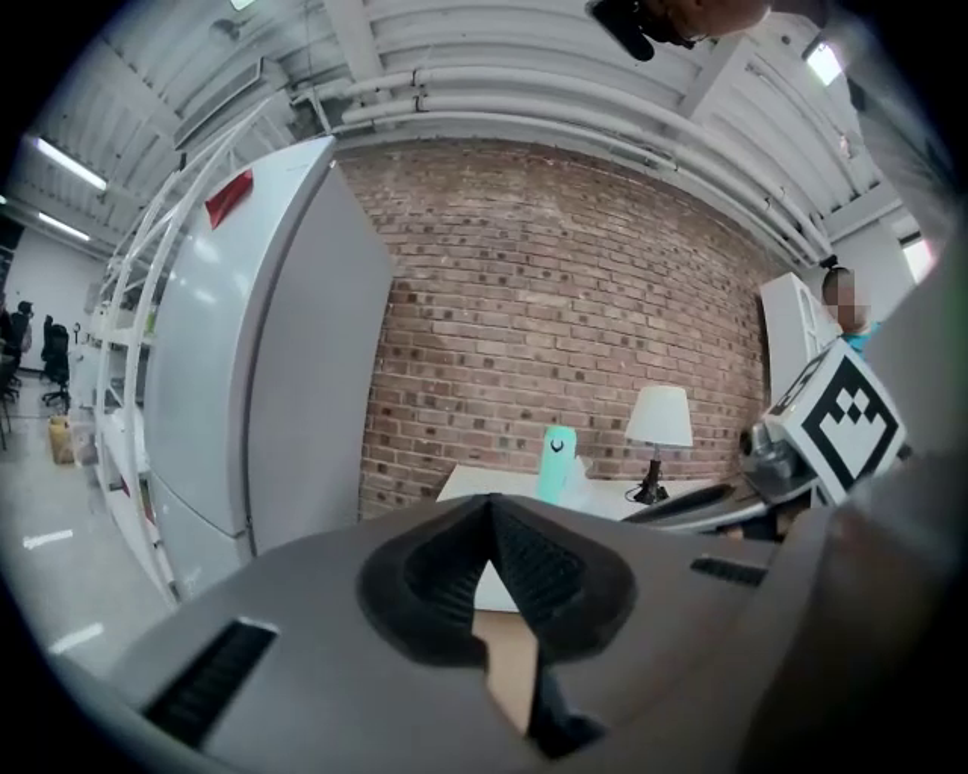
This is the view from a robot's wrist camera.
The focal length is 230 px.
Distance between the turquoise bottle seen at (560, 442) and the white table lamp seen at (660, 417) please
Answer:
~38.7 cm
